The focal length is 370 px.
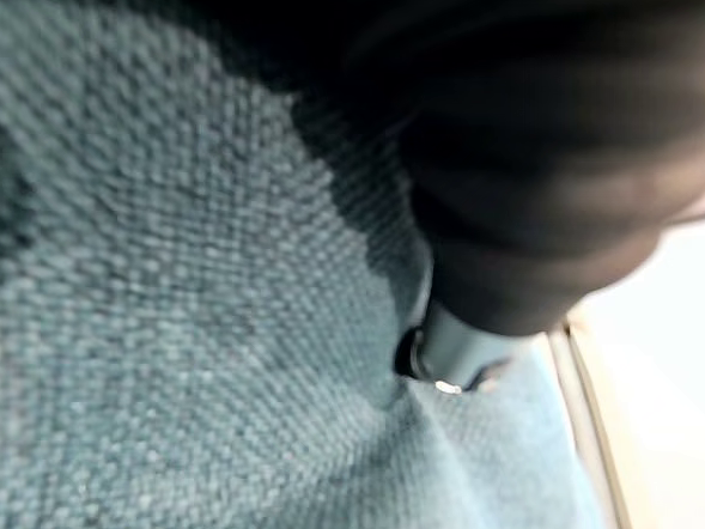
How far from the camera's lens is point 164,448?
66 mm

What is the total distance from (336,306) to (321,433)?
1.11 inches

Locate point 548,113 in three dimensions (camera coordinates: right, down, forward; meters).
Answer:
(0.024, -0.019, 0.048)

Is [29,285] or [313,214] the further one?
[313,214]

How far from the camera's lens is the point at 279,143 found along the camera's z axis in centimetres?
7.0

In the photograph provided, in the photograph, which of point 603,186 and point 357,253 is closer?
point 603,186

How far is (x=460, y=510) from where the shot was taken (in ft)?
0.291

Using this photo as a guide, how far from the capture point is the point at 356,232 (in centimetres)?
8.0

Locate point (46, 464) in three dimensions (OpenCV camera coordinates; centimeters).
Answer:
(-4.7, 3.1, 5.6)

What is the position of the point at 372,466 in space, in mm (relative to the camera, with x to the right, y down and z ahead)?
(5, 47, 84)

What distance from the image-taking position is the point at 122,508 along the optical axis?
0.061 meters

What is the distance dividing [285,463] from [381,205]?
5.9 centimetres

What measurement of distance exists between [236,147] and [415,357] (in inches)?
2.45

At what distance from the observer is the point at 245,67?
0.065 m

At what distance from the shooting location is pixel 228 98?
65 millimetres

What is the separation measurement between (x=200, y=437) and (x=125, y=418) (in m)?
0.014

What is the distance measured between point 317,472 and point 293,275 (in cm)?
4.3

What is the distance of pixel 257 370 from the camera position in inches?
2.91

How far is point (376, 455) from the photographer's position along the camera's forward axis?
0.085 m

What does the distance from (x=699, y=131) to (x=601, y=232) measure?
0.052 feet
